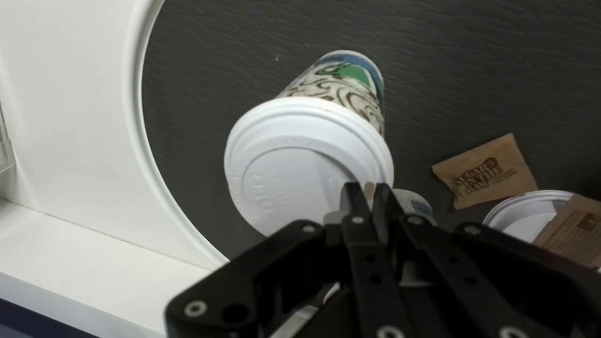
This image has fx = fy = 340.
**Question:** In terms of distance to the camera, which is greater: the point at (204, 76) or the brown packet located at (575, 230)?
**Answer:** The point at (204, 76)

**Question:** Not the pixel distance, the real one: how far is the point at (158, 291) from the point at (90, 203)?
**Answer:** 15.5 centimeters

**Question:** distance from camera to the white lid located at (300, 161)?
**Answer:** 16.6 centimeters

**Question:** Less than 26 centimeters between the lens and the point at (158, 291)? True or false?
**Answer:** False

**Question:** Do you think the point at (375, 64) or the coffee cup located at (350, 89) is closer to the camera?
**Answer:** The coffee cup located at (350, 89)

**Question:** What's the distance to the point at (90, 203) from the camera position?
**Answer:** 47.5 centimeters

